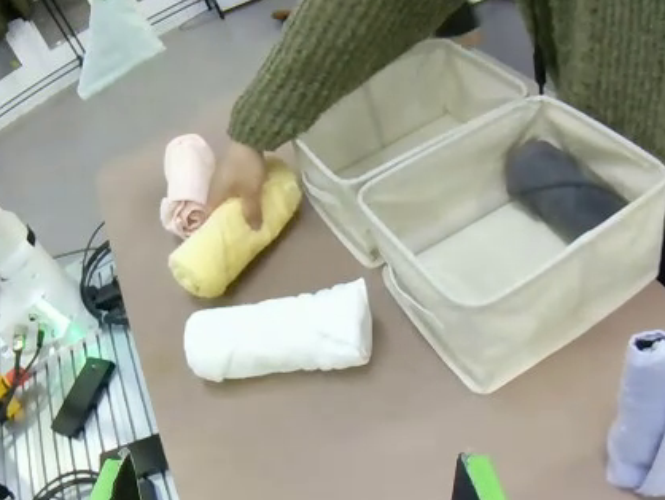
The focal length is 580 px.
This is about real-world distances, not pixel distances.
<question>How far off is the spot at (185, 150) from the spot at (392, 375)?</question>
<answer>519 millimeters</answer>
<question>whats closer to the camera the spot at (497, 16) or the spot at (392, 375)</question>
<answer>The spot at (392, 375)</answer>
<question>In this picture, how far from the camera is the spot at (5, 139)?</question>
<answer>3725 millimeters</answer>
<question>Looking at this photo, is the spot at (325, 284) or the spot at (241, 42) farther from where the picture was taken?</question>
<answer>The spot at (241, 42)</answer>
